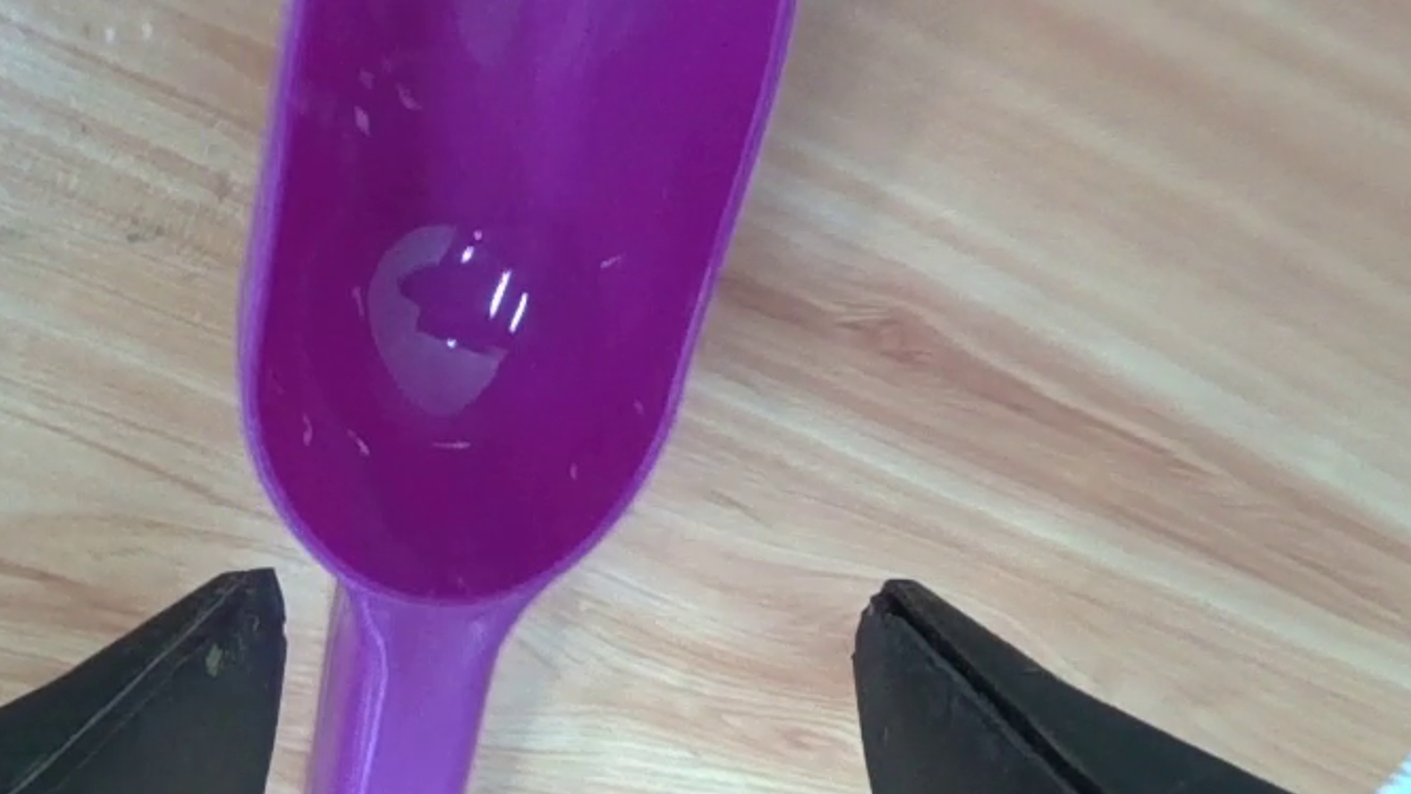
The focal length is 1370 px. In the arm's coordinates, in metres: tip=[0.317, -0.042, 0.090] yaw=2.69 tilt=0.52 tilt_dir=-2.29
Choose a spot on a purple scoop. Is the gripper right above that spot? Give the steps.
Purple scoop: at (531, 170)
Going straight down, the gripper lands at: (514, 448)
Error right in the image ≈ 0.004 m
Error up in the image ≈ 0.038 m
Image right, in the arm's axes = (cos(yaw), sin(yaw)) = (cos(2.69), sin(2.69)) = (-0.900, 0.436)
Image up, in the arm's axes = (-sin(yaw), cos(yaw)) = (-0.436, -0.900)
Move = error right × image right + error up × image up = 0.004 × (-0.900, 0.436) + 0.038 × (-0.436, -0.900) = (-0.020, -0.032) m
Target = tip + move = (0.317, -0.042) + (-0.020, -0.032) = (0.297, -0.074) m
Distance to move = √((-0.020)² + (-0.032)²) = 0.038 m
Lined up (within 0.02 m)? 0.038 ≥ 0.02, so no
